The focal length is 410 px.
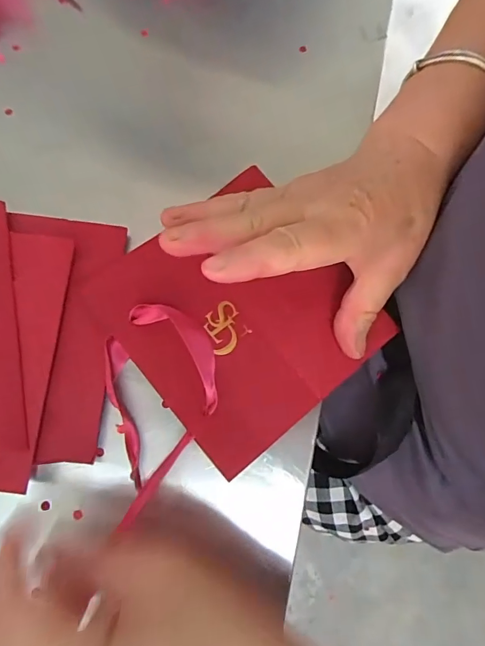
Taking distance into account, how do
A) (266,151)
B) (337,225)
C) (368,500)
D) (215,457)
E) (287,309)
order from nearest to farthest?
(337,225) → (215,457) → (287,309) → (368,500) → (266,151)

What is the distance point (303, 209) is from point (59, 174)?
0.725m

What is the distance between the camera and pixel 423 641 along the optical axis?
894mm

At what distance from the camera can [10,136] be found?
69.1 cm

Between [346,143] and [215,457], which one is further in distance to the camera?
[346,143]

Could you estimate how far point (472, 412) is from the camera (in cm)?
22.3

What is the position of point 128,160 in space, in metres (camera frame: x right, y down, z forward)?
(-0.228, -0.323, 0.830)

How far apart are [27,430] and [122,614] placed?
114 mm

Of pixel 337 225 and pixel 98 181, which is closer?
pixel 337 225

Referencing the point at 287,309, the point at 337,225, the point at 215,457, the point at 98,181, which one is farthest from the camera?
the point at 98,181

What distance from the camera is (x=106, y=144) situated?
0.786m

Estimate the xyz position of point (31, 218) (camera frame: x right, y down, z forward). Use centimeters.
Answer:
(-12.6, -6.3, 24.3)

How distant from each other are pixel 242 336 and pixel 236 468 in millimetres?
75

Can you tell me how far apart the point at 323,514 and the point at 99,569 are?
0.281 m

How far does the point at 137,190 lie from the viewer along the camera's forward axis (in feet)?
2.879

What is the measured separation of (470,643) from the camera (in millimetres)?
896

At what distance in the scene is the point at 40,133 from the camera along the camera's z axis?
71.2 centimetres

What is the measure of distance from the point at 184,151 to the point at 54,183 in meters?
0.268

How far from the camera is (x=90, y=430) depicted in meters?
0.224

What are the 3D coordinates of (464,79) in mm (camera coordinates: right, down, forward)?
(118, -129, 233)

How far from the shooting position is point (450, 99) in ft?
0.760

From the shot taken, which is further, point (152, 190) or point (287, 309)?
point (152, 190)

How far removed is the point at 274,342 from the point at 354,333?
46mm
